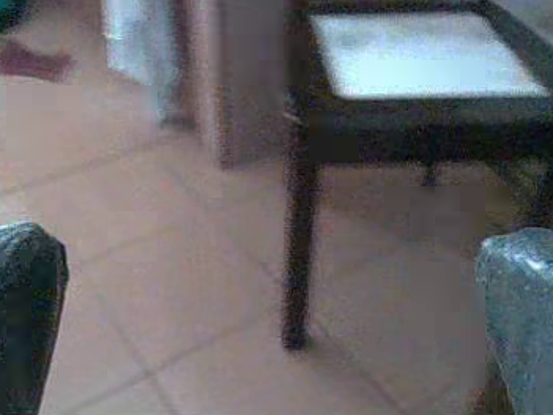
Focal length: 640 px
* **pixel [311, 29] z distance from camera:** 92.5 cm
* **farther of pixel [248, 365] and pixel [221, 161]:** Pixel [221, 161]
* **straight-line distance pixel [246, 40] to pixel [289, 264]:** 49.4 cm
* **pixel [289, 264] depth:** 87.9 cm
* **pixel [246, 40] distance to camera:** 118.1 cm
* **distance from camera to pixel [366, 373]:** 95.8 cm
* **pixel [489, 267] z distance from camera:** 9.9 cm
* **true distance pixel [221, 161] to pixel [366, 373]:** 56.1 cm
